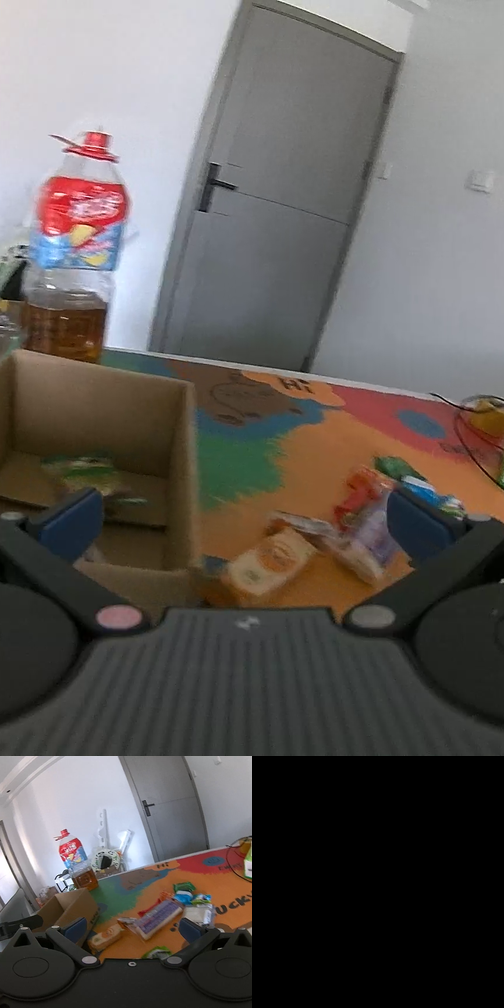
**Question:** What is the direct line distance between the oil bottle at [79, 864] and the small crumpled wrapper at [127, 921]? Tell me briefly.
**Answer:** Around 36.7 cm, point to point.

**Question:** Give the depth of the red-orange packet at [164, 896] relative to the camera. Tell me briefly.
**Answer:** About 38.2 cm.

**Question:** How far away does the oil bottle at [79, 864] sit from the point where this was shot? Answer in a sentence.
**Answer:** That's 59.7 cm.

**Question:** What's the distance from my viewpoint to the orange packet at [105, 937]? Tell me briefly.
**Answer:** Estimated at 31.6 cm.

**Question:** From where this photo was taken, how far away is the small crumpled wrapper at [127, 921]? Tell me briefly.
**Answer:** Roughly 34.5 cm from the viewpoint.

